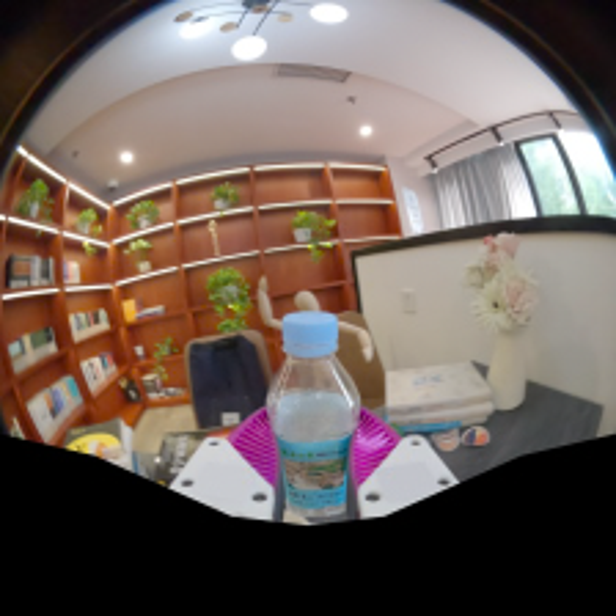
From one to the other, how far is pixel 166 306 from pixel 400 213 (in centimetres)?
274.6

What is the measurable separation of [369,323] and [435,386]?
2.906ft

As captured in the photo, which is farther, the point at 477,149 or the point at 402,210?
the point at 402,210

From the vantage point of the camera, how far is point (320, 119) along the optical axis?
1647 mm

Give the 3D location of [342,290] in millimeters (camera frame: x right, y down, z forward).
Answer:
(345, -174, 2511)

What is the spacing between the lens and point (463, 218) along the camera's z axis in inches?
90.10

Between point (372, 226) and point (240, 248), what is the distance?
4.908 feet

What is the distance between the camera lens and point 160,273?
6.691 feet

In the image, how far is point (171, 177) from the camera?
197.4 centimetres

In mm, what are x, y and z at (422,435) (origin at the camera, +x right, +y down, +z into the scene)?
(225, 259, 391)

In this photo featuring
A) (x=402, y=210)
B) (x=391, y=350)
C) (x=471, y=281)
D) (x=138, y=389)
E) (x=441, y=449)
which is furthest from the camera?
(x=402, y=210)

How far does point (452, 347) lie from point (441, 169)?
2781 millimetres

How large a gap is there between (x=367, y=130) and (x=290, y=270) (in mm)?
1674

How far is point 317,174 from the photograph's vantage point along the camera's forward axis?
2.416 m

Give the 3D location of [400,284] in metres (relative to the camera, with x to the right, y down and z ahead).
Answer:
(0.388, -0.094, 0.977)

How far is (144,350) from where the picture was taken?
2.141m

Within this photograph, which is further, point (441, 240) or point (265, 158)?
point (265, 158)

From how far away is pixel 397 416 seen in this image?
41.3cm

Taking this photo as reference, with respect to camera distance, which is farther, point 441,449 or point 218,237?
point 218,237

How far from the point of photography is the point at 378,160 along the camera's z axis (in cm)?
248.2

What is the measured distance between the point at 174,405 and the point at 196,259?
5.045ft

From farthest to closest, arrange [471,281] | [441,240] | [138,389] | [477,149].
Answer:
1. [138,389]
2. [477,149]
3. [441,240]
4. [471,281]

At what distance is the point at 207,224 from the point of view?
2.177 meters
